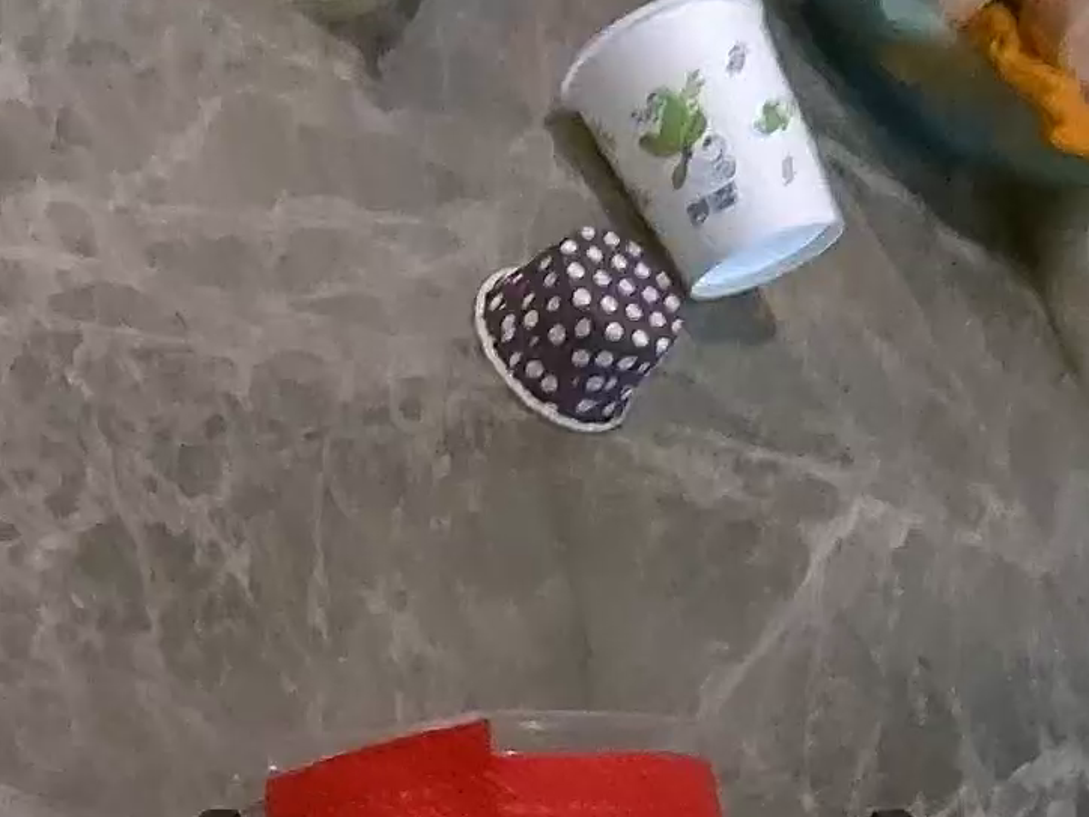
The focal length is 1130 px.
deeper object, the navy dotted paper cup at pixel [573, 328] vs the white paper cup at pixel [683, 91]: white paper cup
3D distance between the navy dotted paper cup at pixel [573, 328] and the white paper cup at pixel [683, 91] (mm): 97
breadth of the navy dotted paper cup at pixel [573, 328] (mm): 44
